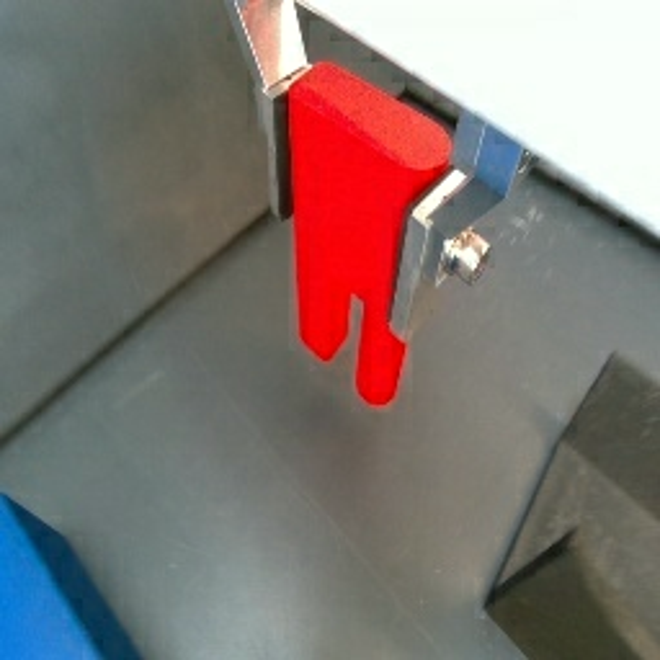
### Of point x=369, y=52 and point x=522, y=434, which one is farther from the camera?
point x=369, y=52

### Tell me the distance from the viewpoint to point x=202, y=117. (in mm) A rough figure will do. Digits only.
252

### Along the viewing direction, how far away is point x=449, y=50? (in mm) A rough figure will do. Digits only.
78

